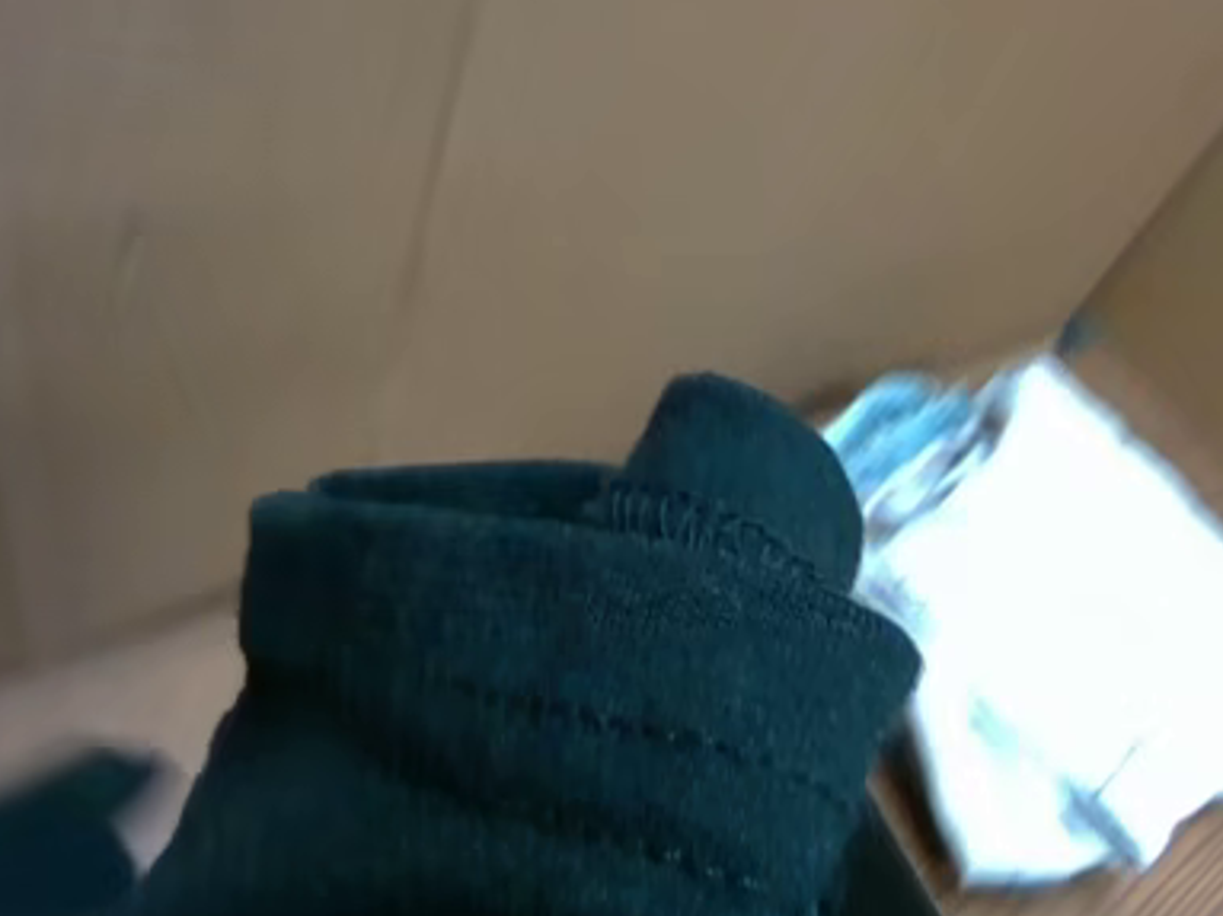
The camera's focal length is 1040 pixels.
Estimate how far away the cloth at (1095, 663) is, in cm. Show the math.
Real size ≈ 29.5 cm
Opposite edges: (996, 379), (1160, 849)
Apparent size = √((1160 - 996)² + (849 - 379)²) = 498 px
Distance from the camera = focal length · real size / apparent size = 1040 · 29.5 / 498 = 61.6 cm
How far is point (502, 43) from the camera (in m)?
0.331
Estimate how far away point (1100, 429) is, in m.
0.678
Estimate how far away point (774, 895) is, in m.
0.071
